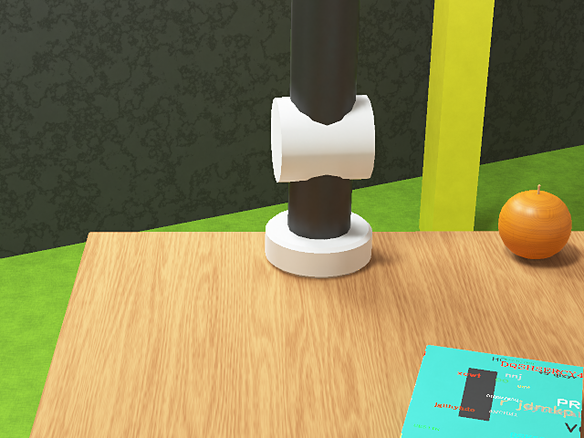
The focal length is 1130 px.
Input: Find the depth of point (305, 203). A rough figure will do.
Output: About 4ft.
Input: Checking: how far is point (45, 135) from point (305, 203)? A rough figure will do.
Output: Approximately 7ft.
Input: Camera-to-point (542, 432) range? A rough figure will do.
Output: Roughly 3ft.
Input: Which sits closer to the camera, point (339, 104) or point (264, 222), in this frame?
Output: Point (339, 104) is nearer the lens.
Input: Which of these two is further from the camera: point (149, 15), point (388, 253)?
Output: Probably point (149, 15).
Input: How far from point (542, 432) is point (264, 222)? A rough figure will do.
Output: Approximately 9ft.
Input: If you measured straight from point (339, 104) to point (149, 15) with a ruler, what would you get? A rough figure will do.
Output: ~7ft
Input: Tell me how far into the scene point (45, 135) sits, measured from the camera. A rough figure will do.
Output: I'd estimate 11ft.
